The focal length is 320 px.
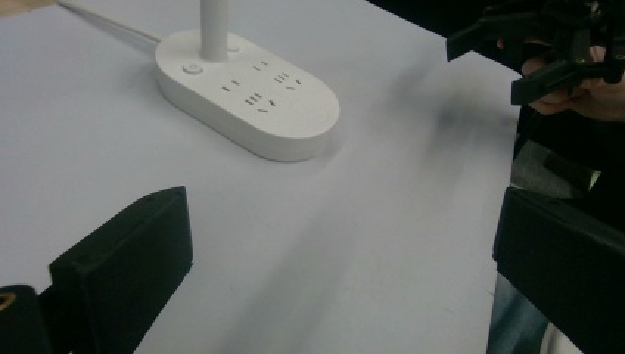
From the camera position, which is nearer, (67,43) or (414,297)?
(414,297)

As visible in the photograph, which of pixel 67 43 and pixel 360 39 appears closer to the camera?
pixel 67 43

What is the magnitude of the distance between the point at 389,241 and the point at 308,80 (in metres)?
0.165

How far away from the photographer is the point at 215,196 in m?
0.239

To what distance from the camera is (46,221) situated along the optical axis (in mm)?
200

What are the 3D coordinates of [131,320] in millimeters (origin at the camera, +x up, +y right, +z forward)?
(-29, -37, 65)

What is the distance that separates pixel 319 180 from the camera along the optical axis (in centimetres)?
27.3

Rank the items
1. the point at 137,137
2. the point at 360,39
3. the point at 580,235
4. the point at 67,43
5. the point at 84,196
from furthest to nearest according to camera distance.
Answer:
1. the point at 360,39
2. the point at 67,43
3. the point at 137,137
4. the point at 84,196
5. the point at 580,235

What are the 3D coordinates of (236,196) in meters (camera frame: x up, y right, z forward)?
(-0.015, -0.058, 0.244)

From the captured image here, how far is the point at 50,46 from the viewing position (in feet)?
0.969

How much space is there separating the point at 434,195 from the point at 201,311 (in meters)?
0.216

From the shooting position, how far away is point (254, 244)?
224 mm

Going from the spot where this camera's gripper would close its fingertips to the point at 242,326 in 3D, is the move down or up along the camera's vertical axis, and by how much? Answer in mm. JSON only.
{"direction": "down", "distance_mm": 82}

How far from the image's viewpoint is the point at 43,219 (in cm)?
20.0

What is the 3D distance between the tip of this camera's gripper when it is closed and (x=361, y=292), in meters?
0.131

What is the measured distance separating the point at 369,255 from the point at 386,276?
0.019 m

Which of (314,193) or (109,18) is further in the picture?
(109,18)

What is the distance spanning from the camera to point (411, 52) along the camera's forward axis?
1.500 ft

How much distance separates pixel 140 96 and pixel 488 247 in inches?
13.01

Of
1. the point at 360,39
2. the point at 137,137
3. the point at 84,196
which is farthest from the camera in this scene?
the point at 360,39

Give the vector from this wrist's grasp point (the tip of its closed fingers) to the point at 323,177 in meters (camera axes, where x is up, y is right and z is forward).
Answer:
(0.007, 0.000, 0.162)

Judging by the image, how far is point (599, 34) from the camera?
25.2 cm

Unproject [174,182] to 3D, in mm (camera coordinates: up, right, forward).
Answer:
(-4, -103, 239)

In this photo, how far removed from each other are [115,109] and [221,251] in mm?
158

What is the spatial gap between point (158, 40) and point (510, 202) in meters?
0.340

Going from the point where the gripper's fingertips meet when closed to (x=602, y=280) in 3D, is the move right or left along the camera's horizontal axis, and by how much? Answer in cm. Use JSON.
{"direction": "right", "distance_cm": 4.8}

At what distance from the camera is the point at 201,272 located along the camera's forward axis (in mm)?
204
